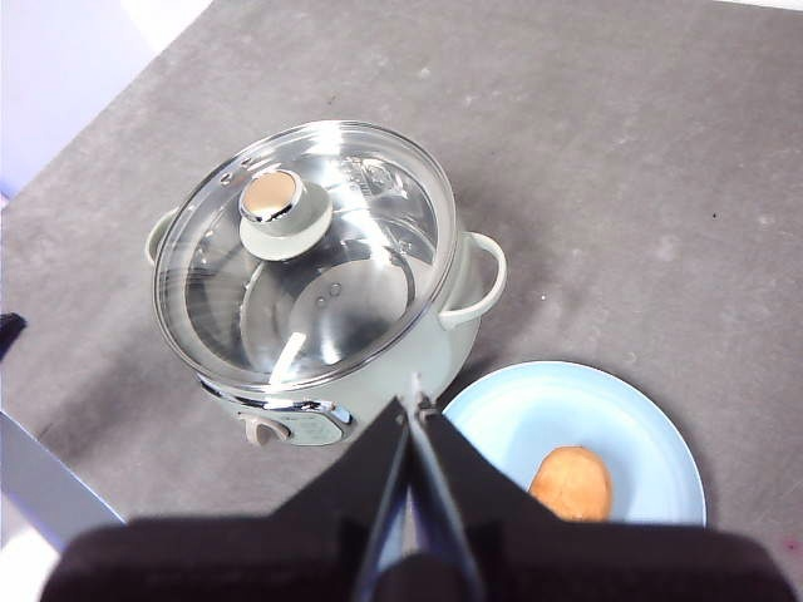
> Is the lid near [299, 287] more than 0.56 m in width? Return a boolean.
false
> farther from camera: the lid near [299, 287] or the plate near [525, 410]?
the lid
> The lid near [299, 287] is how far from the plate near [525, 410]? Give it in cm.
around 24.1 cm
